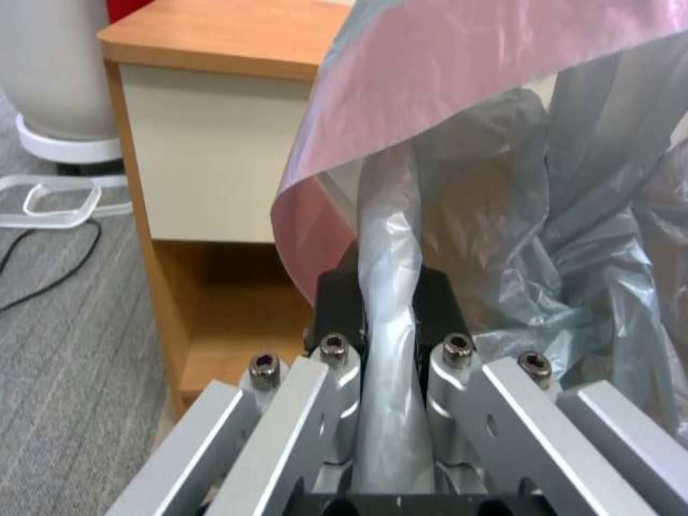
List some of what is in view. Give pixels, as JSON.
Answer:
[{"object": "bag", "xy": [401, 216]}]

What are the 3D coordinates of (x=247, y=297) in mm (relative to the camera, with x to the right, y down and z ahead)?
(-182, 57, 661)

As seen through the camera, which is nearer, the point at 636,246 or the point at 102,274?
the point at 636,246

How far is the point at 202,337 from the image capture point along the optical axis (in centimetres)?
58.5

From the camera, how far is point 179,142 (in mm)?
353

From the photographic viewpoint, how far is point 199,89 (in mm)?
332

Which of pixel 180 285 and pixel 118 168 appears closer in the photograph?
pixel 180 285

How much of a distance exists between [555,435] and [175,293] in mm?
512

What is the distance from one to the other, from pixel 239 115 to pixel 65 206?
79.6 centimetres

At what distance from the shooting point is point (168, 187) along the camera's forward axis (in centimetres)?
37.3

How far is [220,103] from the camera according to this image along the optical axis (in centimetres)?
34.0

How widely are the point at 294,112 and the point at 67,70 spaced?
0.799 m

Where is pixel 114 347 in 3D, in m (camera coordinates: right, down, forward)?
(-0.423, 0.125, 0.639)

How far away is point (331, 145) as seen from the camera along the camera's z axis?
108 mm

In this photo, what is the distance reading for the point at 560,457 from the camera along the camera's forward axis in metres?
0.061

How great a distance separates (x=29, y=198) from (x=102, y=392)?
1.822ft

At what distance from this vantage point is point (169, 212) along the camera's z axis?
15.25 inches
